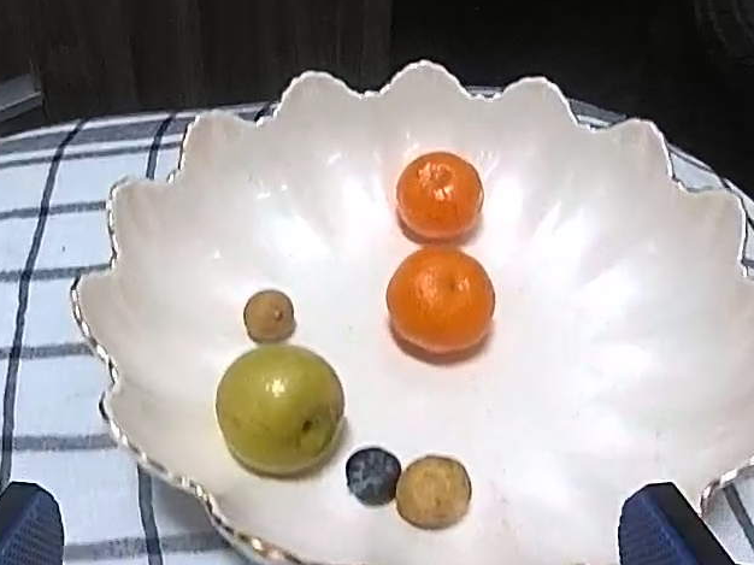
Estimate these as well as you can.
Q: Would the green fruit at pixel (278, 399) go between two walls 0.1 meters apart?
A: yep
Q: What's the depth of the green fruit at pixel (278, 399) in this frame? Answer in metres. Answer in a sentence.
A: Along the camera's viewing axis, the green fruit at pixel (278, 399) is 0.257 meters out.
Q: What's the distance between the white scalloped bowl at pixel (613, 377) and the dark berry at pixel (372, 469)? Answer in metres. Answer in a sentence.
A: The segment joining the white scalloped bowl at pixel (613, 377) and the dark berry at pixel (372, 469) has a length of 0.121 meters.
